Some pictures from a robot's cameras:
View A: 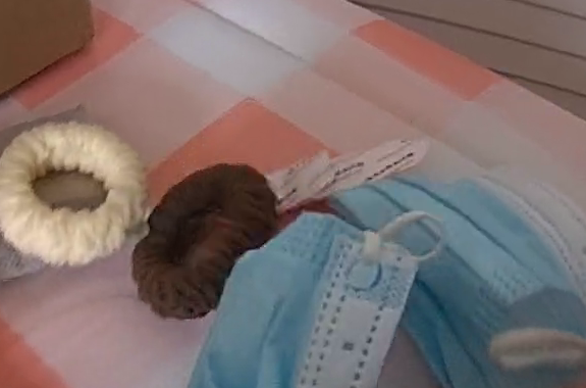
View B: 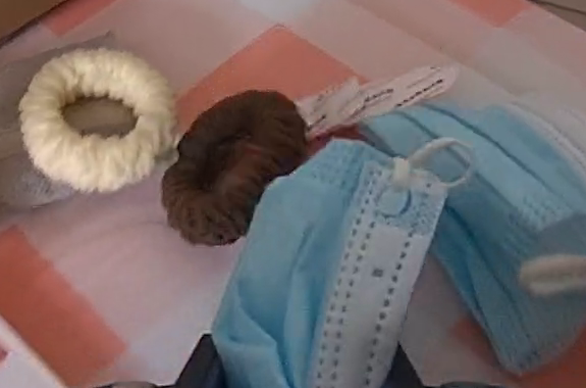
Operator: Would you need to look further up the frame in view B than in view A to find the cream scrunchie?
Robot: yes
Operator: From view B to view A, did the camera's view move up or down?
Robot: up
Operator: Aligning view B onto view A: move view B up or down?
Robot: down
